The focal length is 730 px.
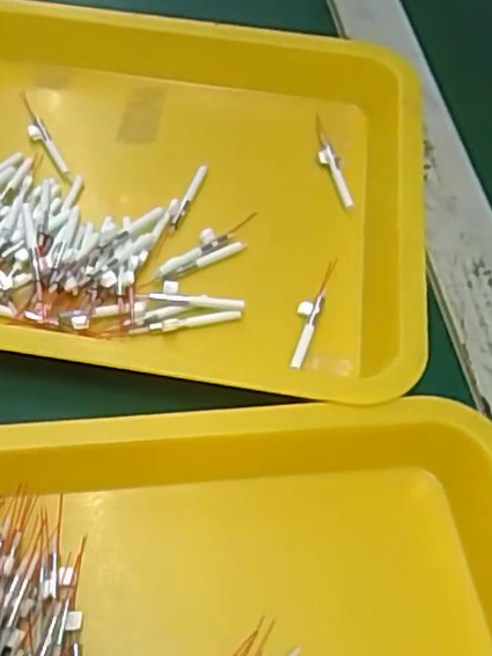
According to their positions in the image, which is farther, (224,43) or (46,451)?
(224,43)

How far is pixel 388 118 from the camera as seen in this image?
1.622 feet

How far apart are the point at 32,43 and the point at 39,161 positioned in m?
0.10

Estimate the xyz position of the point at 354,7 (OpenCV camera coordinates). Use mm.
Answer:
(78, -248, 632)

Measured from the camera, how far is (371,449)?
35.0 centimetres

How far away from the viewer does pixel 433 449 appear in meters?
0.35

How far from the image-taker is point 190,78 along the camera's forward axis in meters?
0.51

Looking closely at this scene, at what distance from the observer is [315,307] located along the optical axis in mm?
410

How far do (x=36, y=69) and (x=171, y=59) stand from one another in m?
0.09

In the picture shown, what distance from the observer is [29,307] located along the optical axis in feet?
1.24

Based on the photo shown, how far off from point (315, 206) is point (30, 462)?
236mm

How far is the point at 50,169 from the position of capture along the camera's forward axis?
442mm

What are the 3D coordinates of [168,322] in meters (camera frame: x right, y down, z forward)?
(-0.043, -0.002, 0.389)

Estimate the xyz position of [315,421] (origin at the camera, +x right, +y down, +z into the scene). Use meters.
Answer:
(0.030, 0.044, 0.345)

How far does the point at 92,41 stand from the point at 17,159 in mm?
105

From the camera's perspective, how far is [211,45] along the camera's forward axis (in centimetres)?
49.8

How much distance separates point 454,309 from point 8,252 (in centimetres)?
24.8

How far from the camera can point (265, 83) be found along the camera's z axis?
50.8 cm

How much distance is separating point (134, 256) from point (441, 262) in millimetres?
177
